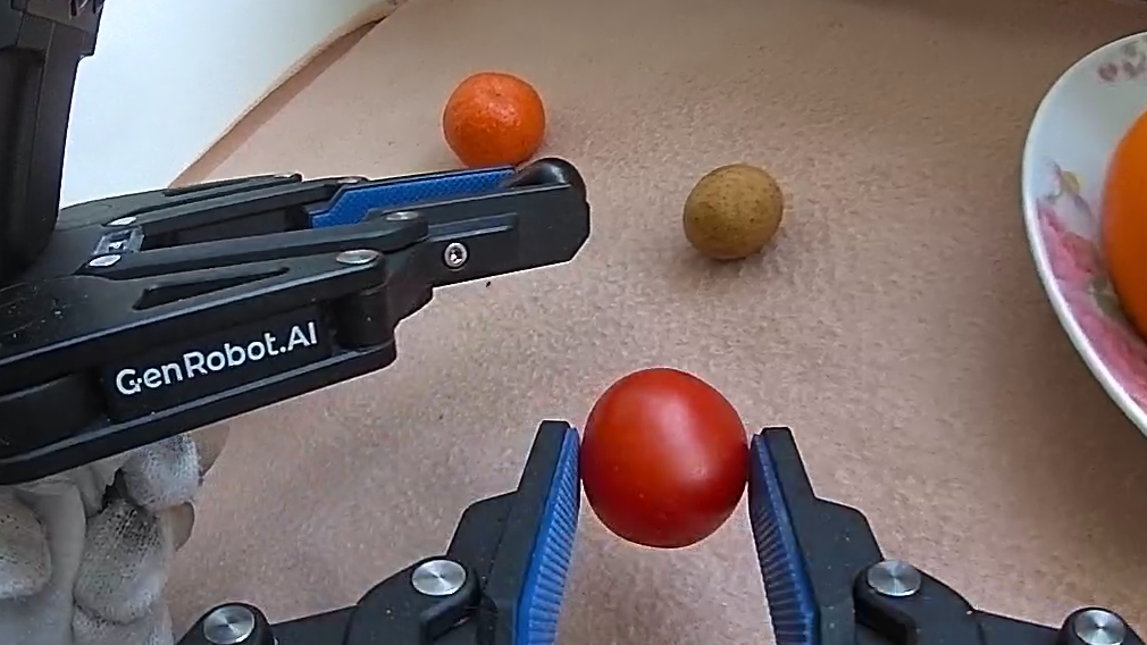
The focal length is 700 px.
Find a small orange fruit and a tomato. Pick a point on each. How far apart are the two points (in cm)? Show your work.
Small orange fruit: at (495, 112), depth ≈ 25.9 cm
Tomato: at (666, 455), depth ≈ 10.9 cm
Offset in the image plane ≈ 10.9 cm
Depth offset = 25.9 − 10.9 = 15.0 cm
Straight-line distance = √(offset in the image plane² + depth offset²) = √(10.9² + 15.0²) = 18.5 cm
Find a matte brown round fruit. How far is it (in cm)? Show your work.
Pixel: (736, 204)
Edge pixels: (684, 212), (783, 212)
Size in the image = 783 − 684 = 99 px
True size ≈ 2.8 cm
Depth = focal length × true size / size in the image = 700 × 2.8 / 99 = 19.8 cm
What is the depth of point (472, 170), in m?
0.183
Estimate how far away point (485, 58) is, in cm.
34.1
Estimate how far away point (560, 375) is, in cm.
19.9
